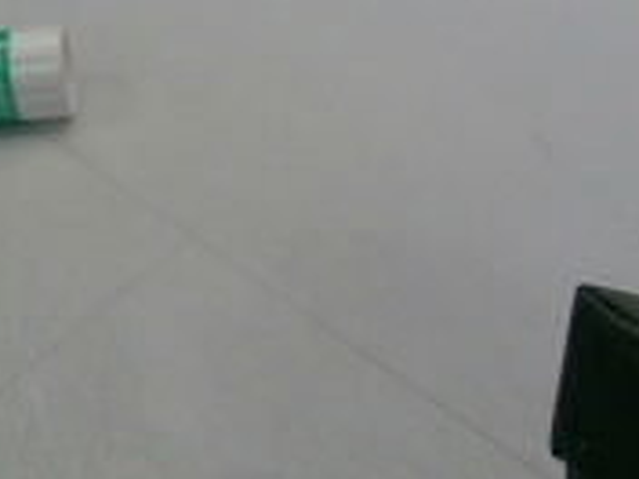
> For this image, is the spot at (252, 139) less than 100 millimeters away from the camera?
No
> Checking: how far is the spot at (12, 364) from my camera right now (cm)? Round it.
17 centimeters, roughly.
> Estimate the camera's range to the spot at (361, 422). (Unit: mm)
I'd say 164 millimeters.
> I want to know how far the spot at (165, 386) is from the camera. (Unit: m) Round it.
Around 0.17 meters.
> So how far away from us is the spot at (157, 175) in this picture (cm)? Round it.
Estimated at 21 centimeters.
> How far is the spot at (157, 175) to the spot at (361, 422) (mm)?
~87 millimeters
